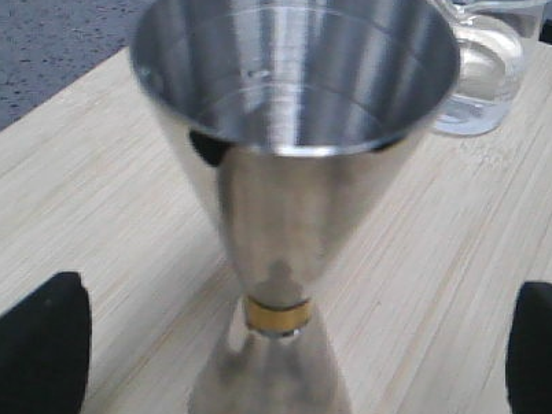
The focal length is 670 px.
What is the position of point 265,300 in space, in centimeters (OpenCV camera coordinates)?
(-0.2, 1.7, 12.4)

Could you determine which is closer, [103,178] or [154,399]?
[154,399]

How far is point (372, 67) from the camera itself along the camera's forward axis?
11.3cm

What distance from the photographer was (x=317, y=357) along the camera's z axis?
16.3 centimetres

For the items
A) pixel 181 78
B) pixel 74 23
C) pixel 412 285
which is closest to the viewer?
pixel 181 78

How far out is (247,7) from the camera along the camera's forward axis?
111 millimetres

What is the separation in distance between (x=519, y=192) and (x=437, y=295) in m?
0.06

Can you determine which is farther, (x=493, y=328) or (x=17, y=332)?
(x=493, y=328)

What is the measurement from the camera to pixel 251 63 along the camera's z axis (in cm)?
11.7

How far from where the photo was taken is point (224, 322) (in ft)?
0.63

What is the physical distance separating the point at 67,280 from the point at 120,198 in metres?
0.11

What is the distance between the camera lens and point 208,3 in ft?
0.35

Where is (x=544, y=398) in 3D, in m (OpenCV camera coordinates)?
(0.040, 0.028, 0.104)

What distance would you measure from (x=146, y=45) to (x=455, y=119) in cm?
17.2

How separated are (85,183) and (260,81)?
120mm

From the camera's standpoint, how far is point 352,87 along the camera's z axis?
0.383ft

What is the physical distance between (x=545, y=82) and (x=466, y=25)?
0.08m

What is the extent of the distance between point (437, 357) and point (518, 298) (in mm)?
79

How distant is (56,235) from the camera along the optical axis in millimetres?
209

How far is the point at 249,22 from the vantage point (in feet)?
0.37

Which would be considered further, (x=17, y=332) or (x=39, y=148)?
(x=39, y=148)

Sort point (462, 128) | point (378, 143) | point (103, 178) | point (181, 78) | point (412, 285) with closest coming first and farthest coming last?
1. point (378, 143)
2. point (181, 78)
3. point (412, 285)
4. point (103, 178)
5. point (462, 128)

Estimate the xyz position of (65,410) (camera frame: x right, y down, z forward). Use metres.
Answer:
(-0.031, 0.030, 0.108)
